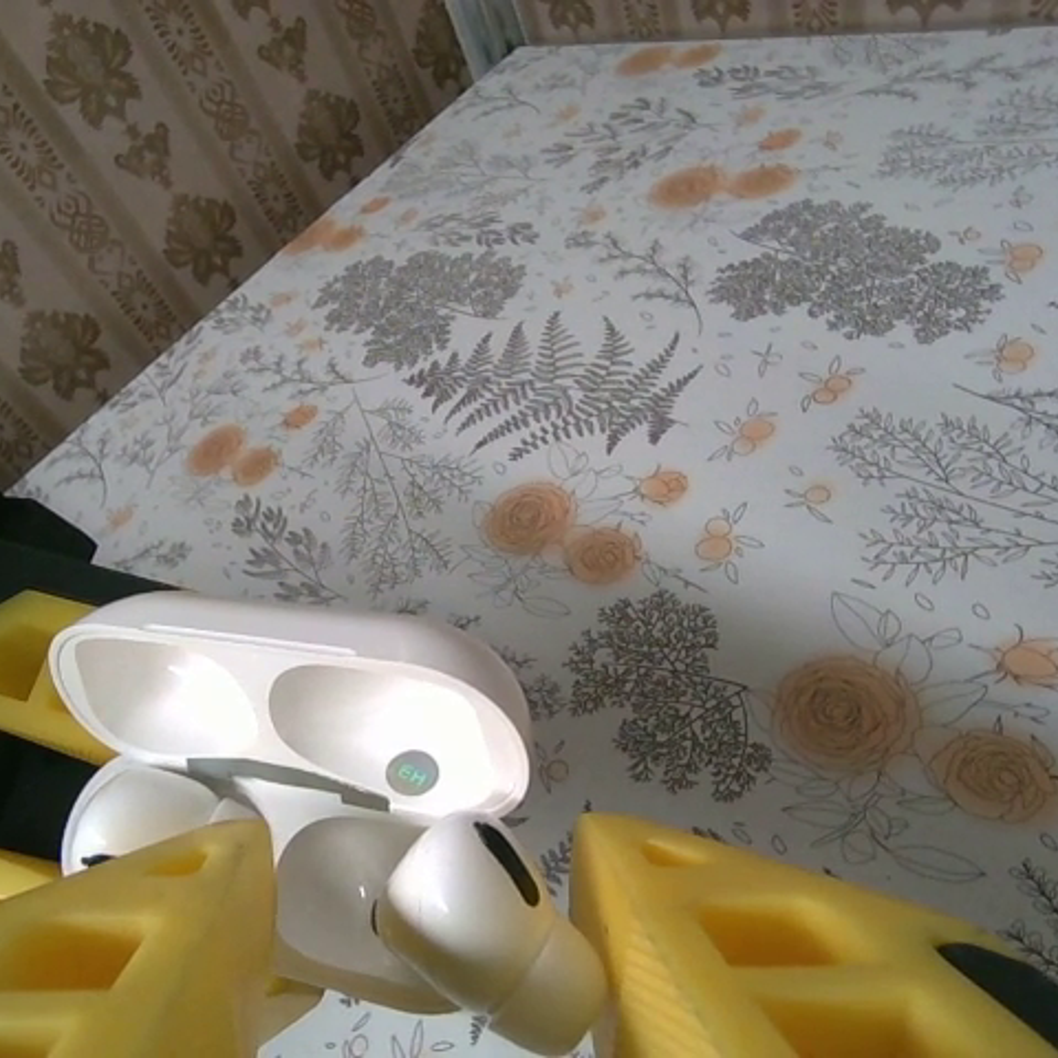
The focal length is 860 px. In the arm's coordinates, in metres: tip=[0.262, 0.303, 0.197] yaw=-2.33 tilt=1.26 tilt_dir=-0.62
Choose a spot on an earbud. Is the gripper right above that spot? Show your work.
Earbud: pixel (477, 935)
Spot straight below the gripper: (422, 856)
Offset right in the picture ≈ 0.008 m
Offset up in the picture ≈ -0.013 m
Picture right, in the arm's axes = (cos(yaw), sin(yaw)) = (cos(-2.33), sin(-2.33)) = (-0.688, -0.725)
Picture up, in the arm's axes = (-sin(yaw), cos(yaw)) = (0.725, -0.688)
Move = offset right * picture right + offset up * picture up = 0.008 * (-0.688, -0.725) + (-0.013) * (0.725, -0.688) = (-0.015, 0.003) m
Goal = tip + move = (0.262, 0.303) + (-0.015, 0.003) = (0.247, 0.306) m
Distance to move = sqrt((-0.015)^2 + 0.003^2) = 0.015 m
Lined up (within 0.02 m)? 0.015 < 0.02, so yes
